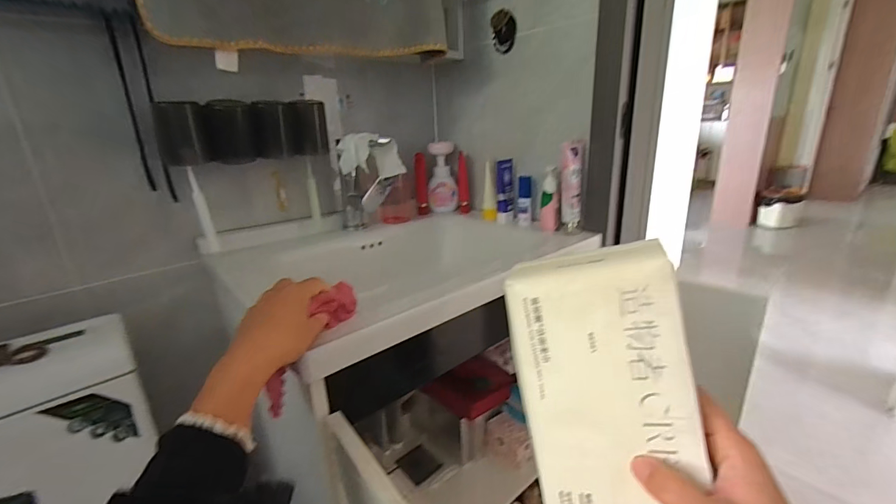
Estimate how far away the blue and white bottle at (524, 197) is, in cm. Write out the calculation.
Edges: (524, 175), (524, 226)
Physical size: about 11.1 cm
Size in pixels = 226 - 175 = 51 px
Focal length: about 390 px
Depth = focal length * physical size / size in pixels = 390 * 11.1 / 51 = 84.9 cm
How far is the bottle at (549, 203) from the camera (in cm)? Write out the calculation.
Edges: (550, 167), (548, 231)
Physical size: about 13.0 cm
Size in pixels = sqrt((550 - 548)^2 + (231 - 167)^2) = 64 px
Depth = focal length * physical size / size in pixels = 390 * 13.0 / 64 = 79.2 cm
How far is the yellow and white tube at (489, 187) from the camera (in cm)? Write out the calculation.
Edges: (489, 161), (489, 220)
Physical size: about 13.7 cm
Size in pixels = 220 - 161 = 59 px
Depth = focal length * physical size / size in pixels = 390 * 13.7 / 59 = 90.6 cm
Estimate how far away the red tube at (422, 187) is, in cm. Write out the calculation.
Edges: (418, 152), (424, 215)
Physical size: about 16.4 cm
Size in pixels = sqrt((424 - 418)^2 + (215 - 152)^2) = 63 px
Depth = focal length * physical size / size in pixels = 390 * 16.4 / 63 = 101.5 cm
